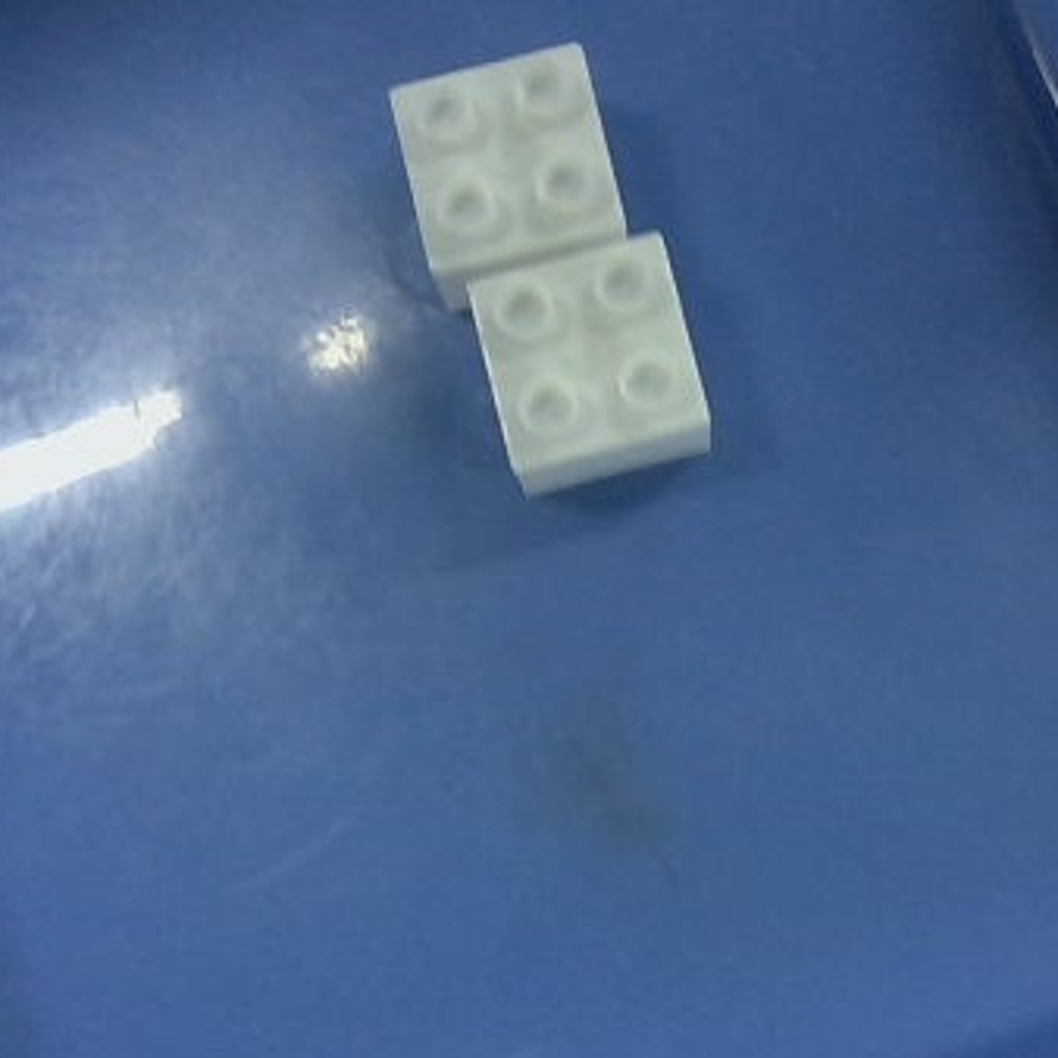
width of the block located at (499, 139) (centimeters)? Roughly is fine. For the block located at (499, 139), the width is 3 centimeters.
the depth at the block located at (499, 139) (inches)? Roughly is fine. Relative to the camera, the block located at (499, 139) sits at a depth of 9 inches.
